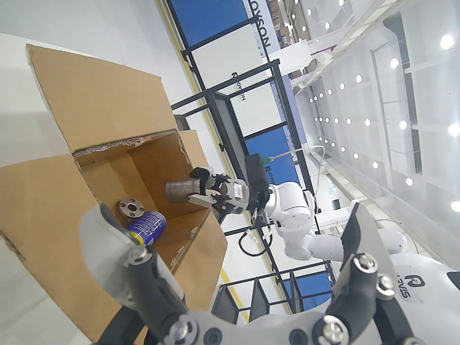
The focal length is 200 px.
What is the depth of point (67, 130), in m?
0.223
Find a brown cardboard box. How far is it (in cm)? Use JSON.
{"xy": [114, 118], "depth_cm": 30.0}
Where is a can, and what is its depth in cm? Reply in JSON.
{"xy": [150, 226], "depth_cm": 45.1}
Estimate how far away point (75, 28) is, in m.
1.163
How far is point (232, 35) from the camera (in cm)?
264.1
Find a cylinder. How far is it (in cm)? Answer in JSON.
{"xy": [178, 190], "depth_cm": 40.0}
